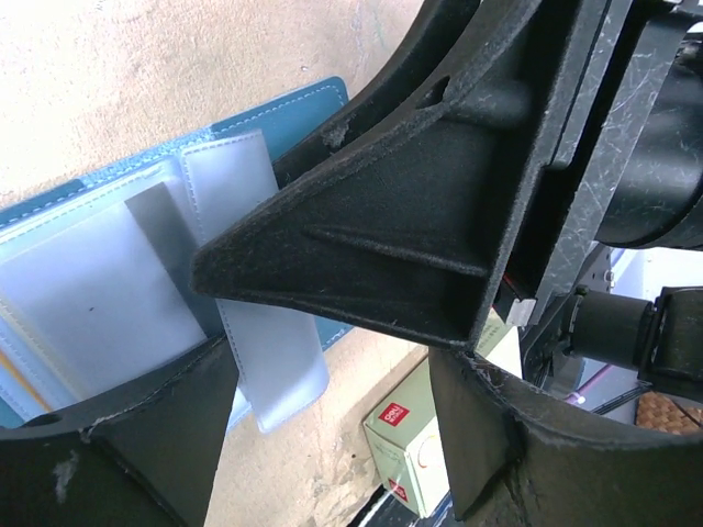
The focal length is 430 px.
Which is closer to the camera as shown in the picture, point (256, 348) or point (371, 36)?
point (256, 348)

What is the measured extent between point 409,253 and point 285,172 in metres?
0.06

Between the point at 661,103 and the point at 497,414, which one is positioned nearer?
the point at 497,414

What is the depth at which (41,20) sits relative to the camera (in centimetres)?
11.0

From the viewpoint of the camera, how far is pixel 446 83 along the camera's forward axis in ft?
0.30

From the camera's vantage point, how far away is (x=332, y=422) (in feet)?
0.70

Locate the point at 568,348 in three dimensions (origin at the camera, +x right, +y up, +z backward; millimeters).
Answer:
(194, -75, -390)

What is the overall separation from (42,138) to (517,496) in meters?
0.14

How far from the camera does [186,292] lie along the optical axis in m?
0.15

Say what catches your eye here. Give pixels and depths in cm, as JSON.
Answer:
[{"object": "pale grey card", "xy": [160, 214], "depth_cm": 13.9}]

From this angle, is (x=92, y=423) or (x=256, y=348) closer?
(x=92, y=423)

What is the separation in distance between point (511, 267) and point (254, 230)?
2.92 inches

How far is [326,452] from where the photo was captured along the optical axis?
21.5 centimetres

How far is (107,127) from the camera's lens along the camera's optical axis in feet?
0.41

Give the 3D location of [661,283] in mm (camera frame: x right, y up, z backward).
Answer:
(452, -25, -627)

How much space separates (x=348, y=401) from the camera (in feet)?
0.72

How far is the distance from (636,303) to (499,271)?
0.32 metres

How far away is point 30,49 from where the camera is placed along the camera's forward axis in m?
0.11
